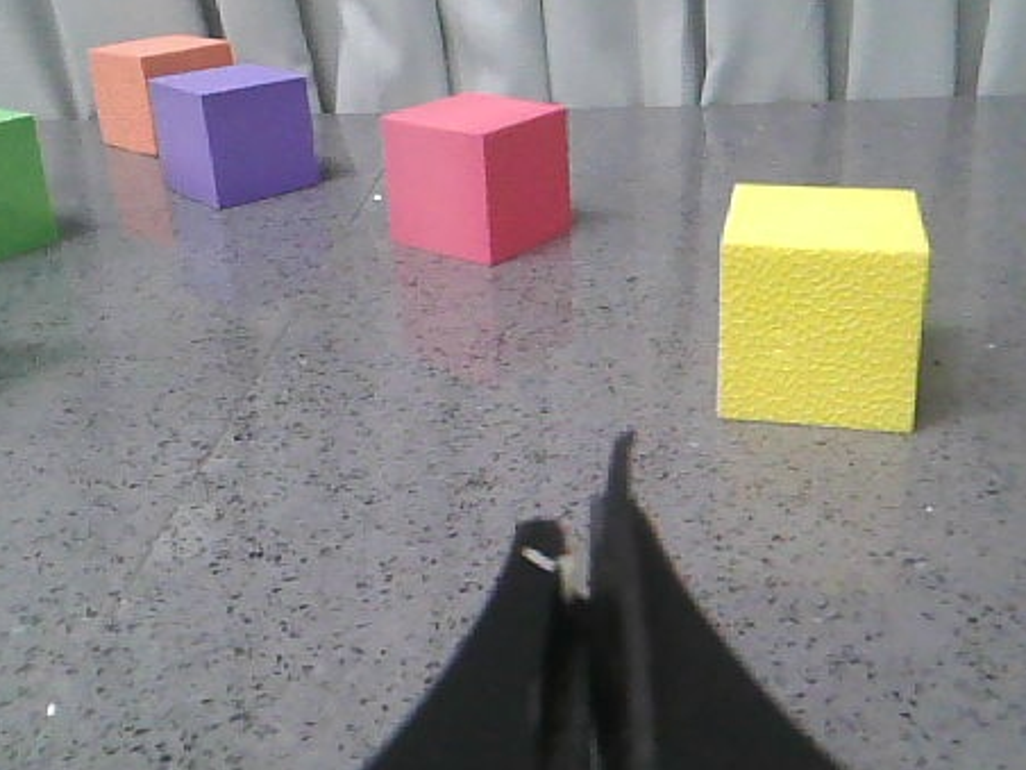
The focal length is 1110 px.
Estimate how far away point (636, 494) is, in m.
0.315
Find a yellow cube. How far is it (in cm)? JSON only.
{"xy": [825, 305], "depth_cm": 33.2}
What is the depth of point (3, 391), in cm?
38.9
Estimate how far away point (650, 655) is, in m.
0.085
